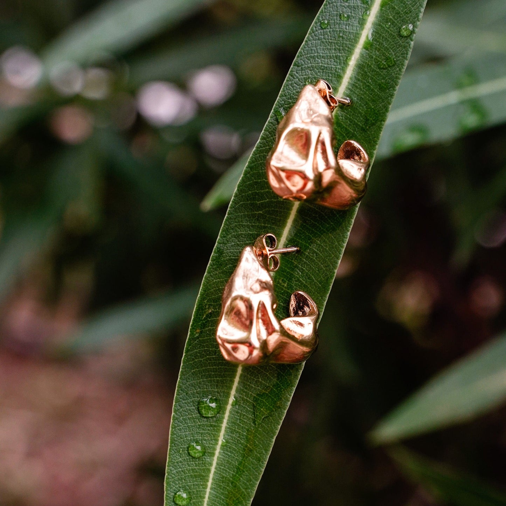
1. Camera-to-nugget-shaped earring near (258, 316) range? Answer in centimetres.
About 12.8 cm.
